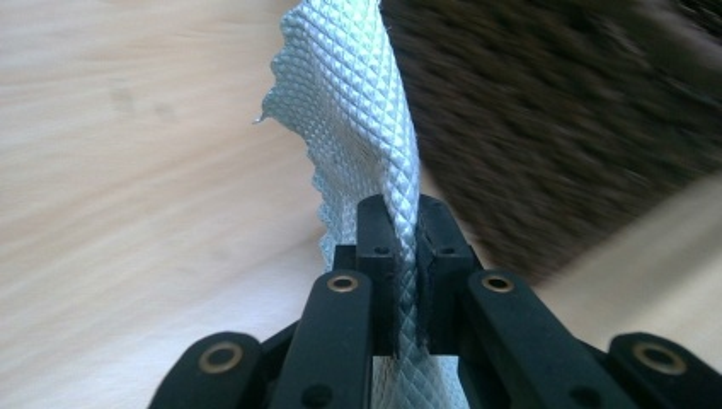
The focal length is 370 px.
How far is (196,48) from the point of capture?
246mm

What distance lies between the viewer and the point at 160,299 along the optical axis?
6.56 inches

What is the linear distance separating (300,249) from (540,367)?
144mm

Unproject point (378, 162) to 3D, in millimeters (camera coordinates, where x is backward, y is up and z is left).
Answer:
(-97, 11, -5)

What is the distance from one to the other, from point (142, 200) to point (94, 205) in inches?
0.89

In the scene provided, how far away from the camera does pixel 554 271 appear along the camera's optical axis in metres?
0.182

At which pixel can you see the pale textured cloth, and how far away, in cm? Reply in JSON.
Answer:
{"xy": [358, 103], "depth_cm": 9.7}

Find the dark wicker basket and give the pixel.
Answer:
(552, 128)

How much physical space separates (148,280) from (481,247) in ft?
0.540

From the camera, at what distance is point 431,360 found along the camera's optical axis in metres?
0.089

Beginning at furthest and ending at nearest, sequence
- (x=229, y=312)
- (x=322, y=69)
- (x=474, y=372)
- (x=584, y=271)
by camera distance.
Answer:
(x=584, y=271)
(x=229, y=312)
(x=322, y=69)
(x=474, y=372)

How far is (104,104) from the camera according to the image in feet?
0.710

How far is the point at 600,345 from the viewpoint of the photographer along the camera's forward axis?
0.569 feet

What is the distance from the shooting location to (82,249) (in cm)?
17.4

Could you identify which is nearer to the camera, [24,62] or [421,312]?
[421,312]

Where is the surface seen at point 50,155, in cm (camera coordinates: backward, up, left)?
(-19.7, 2.6, 16.7)

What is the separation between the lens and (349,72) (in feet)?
0.319

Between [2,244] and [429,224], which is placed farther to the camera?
[2,244]

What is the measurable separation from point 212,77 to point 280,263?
13.4 cm
